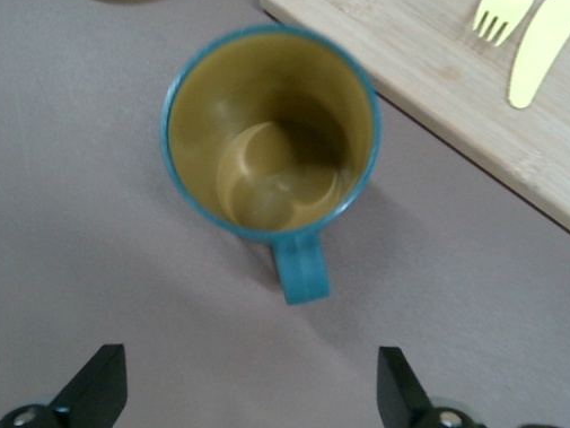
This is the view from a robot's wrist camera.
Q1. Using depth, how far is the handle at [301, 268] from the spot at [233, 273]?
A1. 0.092 metres

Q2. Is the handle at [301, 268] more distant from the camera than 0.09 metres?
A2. Yes

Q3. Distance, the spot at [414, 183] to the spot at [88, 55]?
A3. 0.218 metres

